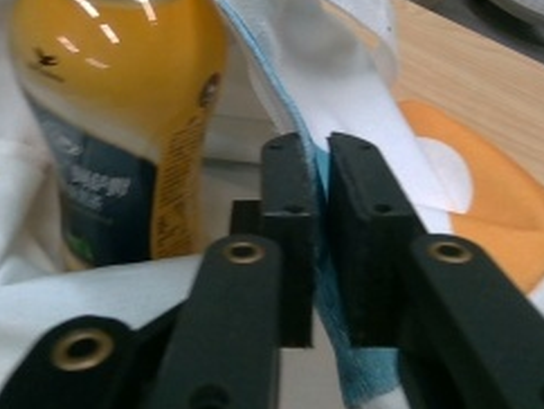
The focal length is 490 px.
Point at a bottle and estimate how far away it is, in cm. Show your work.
Position in the image: (118, 66)
Endpoints: (16, 70), (223, 70)
Apparent span = 223 - 16 = 207 px
Real span ≈ 5.4 cm
Distance from the camera = focal length · real span / apparent span = 490 · 5.4 / 207 = 12.8 cm
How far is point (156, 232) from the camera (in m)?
0.175
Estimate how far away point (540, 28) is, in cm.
179.4
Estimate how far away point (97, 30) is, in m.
0.120
